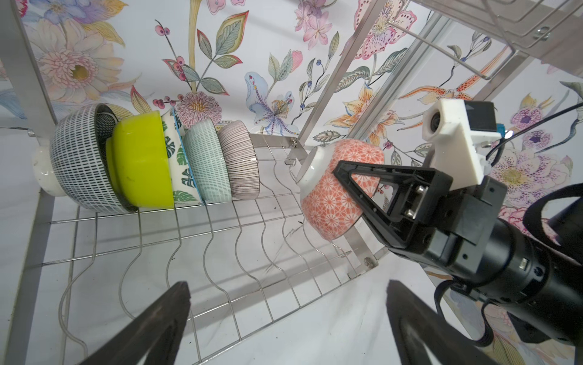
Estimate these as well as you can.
The along-axis distance from the fingertips to the orange-patterned bowl near (324, 202) works out to 0.106 metres.
The side-to-side move that centers the gripper on the orange-patterned bowl near (324, 202) is 0.037 metres to the right.
